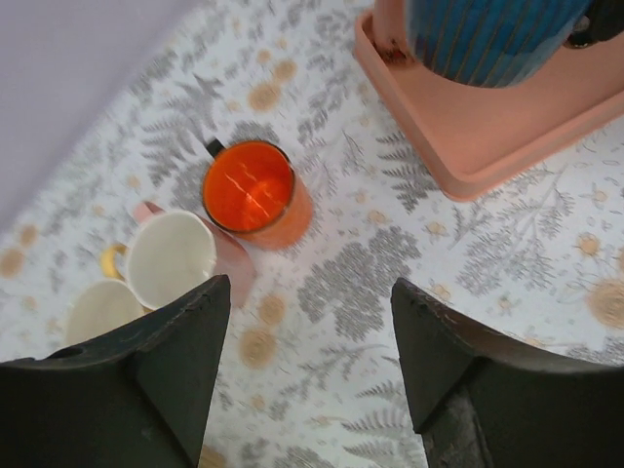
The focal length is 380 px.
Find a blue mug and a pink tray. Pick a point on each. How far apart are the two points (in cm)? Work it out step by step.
Blue mug: pixel (478, 43), depth ~ 16.9 cm
Pink tray: pixel (475, 136), depth ~ 36.9 cm
Difference in the image plane ~ 8.5 cm
Depth difference = 36.9 - 16.9 = 20.0 cm
Straight-line distance = sqrt(difference in the image plane**2 + depth difference**2) = sqrt(8.5**2 + 20.0**2) = 21.7 cm
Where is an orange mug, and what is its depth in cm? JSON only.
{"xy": [256, 199], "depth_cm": 41.3}
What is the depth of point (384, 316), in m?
0.363
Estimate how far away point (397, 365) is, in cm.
34.9
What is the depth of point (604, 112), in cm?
32.8
